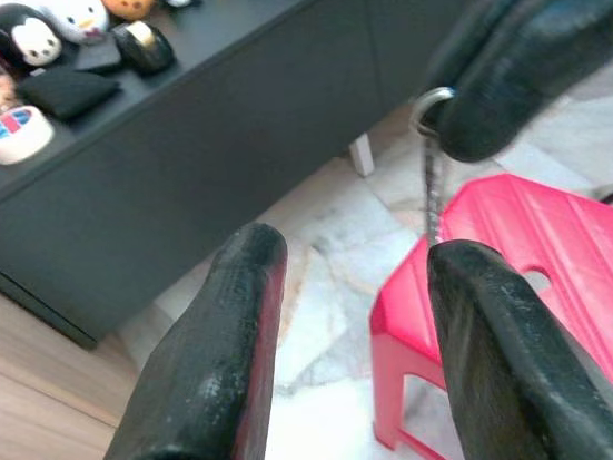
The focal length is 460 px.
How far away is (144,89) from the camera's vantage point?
665mm

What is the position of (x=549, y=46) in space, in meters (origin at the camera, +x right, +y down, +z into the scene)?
(0.048, -0.037, 0.087)

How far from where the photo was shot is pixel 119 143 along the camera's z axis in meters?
0.656

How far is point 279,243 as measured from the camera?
0.313ft

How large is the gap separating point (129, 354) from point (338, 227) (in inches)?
21.63

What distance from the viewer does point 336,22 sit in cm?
80.1

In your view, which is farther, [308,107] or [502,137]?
[308,107]

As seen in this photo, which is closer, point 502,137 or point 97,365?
point 502,137

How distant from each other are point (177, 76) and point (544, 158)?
2.847ft

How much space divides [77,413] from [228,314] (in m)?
0.697

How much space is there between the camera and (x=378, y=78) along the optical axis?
0.923 meters

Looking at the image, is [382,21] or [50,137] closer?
[50,137]

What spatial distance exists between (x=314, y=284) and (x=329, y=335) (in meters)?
0.132

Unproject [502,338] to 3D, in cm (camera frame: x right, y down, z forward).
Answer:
(2.8, 1.5, 6.3)

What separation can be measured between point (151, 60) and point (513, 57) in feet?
2.240

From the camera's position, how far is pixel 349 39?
835 millimetres

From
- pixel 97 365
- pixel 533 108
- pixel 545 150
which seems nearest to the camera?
pixel 533 108

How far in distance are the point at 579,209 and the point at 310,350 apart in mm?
590

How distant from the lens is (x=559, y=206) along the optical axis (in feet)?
1.593

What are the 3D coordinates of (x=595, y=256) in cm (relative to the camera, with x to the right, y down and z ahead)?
(28.9, 2.7, 43.6)

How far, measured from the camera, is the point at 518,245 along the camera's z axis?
18.36 inches

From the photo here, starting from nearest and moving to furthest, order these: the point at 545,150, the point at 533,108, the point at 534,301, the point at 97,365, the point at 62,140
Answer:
the point at 534,301 < the point at 533,108 < the point at 62,140 < the point at 97,365 < the point at 545,150

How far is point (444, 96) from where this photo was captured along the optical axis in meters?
0.103
